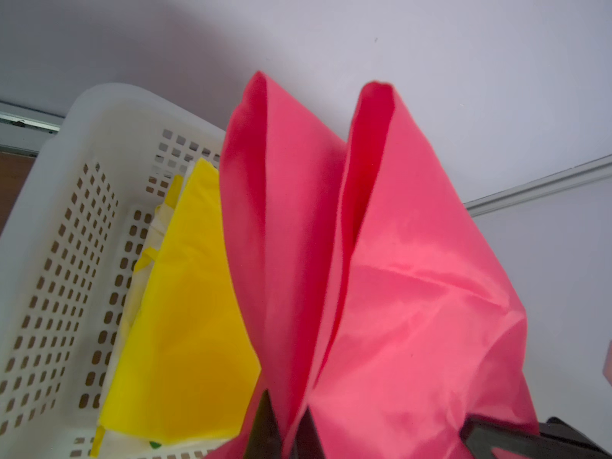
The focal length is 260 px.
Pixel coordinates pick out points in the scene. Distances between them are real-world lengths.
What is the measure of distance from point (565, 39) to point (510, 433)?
0.285 meters

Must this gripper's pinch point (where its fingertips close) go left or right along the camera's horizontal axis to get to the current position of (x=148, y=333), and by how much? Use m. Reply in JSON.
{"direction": "left", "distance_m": 0.093}

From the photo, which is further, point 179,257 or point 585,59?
point 585,59

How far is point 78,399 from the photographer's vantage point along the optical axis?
0.615 ft

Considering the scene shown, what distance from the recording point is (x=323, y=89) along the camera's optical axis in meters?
0.247

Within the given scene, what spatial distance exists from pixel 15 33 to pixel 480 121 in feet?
1.416

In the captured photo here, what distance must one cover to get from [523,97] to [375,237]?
328 millimetres

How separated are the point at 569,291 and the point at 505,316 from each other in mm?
584

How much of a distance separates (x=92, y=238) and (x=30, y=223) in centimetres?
6.5

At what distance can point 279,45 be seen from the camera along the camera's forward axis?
19.9 centimetres

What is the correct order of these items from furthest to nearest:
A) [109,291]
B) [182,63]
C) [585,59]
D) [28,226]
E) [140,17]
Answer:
[585,59] → [109,291] → [182,63] → [140,17] → [28,226]

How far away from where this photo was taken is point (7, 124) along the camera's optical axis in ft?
0.674

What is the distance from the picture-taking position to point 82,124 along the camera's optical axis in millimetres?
160

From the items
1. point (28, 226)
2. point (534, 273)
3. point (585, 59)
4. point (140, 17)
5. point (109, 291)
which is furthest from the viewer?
point (534, 273)

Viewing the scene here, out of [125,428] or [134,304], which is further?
[134,304]

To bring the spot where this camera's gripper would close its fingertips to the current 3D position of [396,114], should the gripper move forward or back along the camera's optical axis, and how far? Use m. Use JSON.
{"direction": "back", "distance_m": 0.019}

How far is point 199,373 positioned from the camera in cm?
16.9

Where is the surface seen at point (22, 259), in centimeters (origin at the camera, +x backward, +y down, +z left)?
(-12.2, 1.4, 14.8)

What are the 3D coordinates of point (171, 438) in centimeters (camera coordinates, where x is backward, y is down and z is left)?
(-15.4, 12.7, 8.8)

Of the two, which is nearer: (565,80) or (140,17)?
(140,17)

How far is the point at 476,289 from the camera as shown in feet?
0.402

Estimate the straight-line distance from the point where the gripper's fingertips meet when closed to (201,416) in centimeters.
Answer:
11.9

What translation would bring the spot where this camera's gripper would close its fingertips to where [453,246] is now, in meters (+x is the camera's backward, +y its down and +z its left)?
(-0.014, -0.049, -0.065)

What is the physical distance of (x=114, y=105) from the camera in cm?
17.3

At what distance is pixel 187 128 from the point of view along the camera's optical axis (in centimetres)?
20.5

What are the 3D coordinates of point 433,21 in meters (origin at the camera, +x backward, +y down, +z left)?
(-0.202, -0.139, -0.090)

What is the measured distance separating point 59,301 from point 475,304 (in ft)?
0.819
